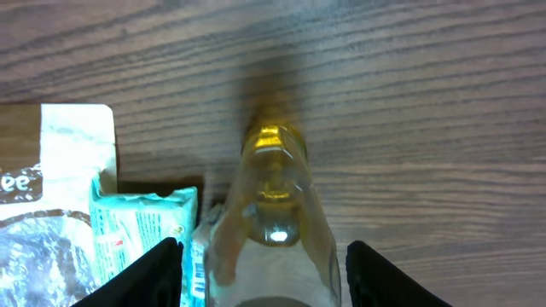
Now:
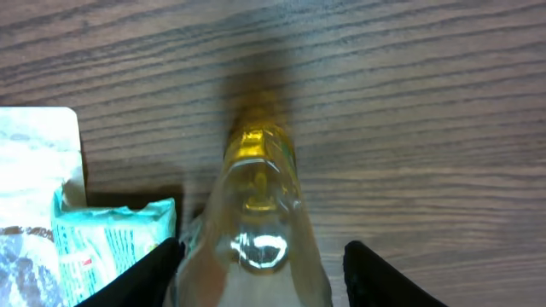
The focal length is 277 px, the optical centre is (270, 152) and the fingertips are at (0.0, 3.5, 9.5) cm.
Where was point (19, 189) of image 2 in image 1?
[61, 177]
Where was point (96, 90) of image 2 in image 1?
[131, 90]
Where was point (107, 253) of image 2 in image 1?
[137, 235]
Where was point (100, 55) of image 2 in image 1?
[135, 59]
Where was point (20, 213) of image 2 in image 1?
[61, 198]
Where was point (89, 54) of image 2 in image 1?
[125, 57]
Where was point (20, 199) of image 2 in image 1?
[62, 186]
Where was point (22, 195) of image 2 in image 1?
[64, 182]
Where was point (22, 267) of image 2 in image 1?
[62, 246]
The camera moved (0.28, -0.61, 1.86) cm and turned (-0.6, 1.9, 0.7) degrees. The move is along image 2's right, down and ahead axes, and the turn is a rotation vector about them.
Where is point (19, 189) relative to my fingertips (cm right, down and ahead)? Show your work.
Match in image 1: (61, 177)
Lens distortion: small
Without the rotation = (61, 177) rotated by (0.6, -1.9, -0.7) degrees = (47, 177)
Parallax in x = 47 - 19 = 28 px
Pixels from centre = 47 - 270 = -223 px
Depth = (focal length × move right - pixels from centre × move ahead) / parallax = (277 × 0.28 - (-223) × 1.86) / 28 = (77.56 - (-414.78)) / 28 = 492.34 / 28 = 17.6 cm
Right of the camera ≈ -16.2 cm
Down from the camera ≈ 2.4 cm
Offset = (right, down, depth) - fingertips = (-16.2, 2.4, 17.6) - (0.0, 3.5, 9.5) = (-16.2, -1.1, 8.1) cm
If I closed now, would that point be between the fingertips? no
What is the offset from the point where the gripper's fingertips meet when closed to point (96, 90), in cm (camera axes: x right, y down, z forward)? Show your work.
Match in image 1: (131, 90)
Lens distortion: small
Without the rotation = (131, 90) rotated by (0.6, -1.9, -0.7) degrees = (118, 88)
Parallax in x = 118 - 96 = 22 px
Pixels from centre = 118 - 270 = -152 px
Depth = (focal length × move right - pixels from centre × move ahead) / parallax = (277 × 0.28 - (-152) × 1.86) / 22 = (77.56 - (-282.72)) / 22 = 360.28 / 22 = 16.4 cm
Right of the camera = (x - centre x) × depth / focal length = (96 - 270) × 16.4 / 277 = -10.3 cm
Down from the camera = (y - centre y) × depth / focal length = (90 - 152) × 16.4 / 277 = -3.7 cm
Offset = (right, down, depth) - fingertips = (-10.3, -3.7, 16.4) - (0.0, 3.5, 9.5) = (-10.3, -7.2, 6.9) cm
If I closed now, would that point be between the fingertips? no
